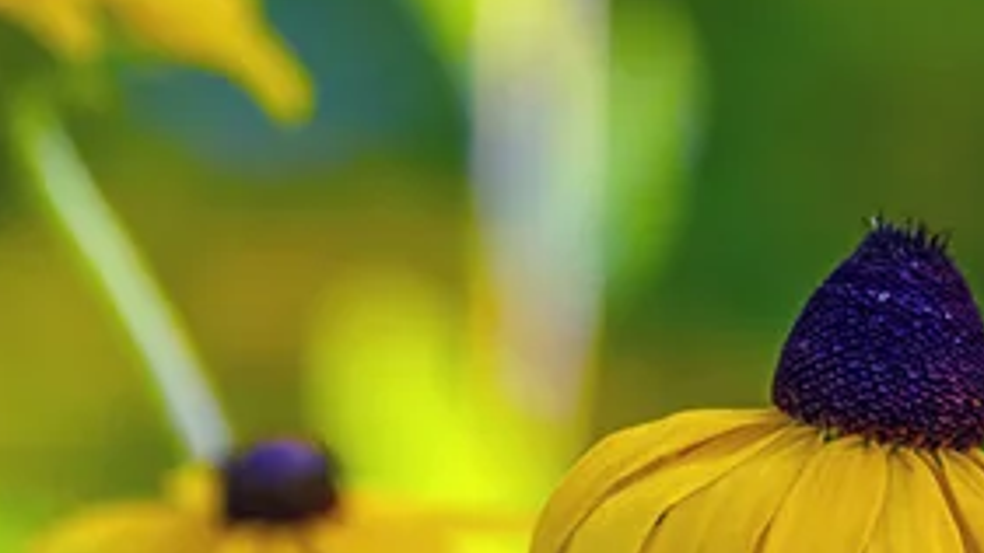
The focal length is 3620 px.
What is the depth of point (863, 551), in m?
0.231
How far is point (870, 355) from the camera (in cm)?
24.1
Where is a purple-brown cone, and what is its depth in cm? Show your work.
Location: (891, 348)
Edges: (877, 222), (905, 442)
Span in pixels = sqrt((905 - 877)^2 + (442 - 222)^2) = 222 px
Real span ≈ 1.5 cm
Depth = focal length * real span / span in pixels = 3620 * 1.5 / 222 = 24.5 cm
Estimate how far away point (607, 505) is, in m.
0.233
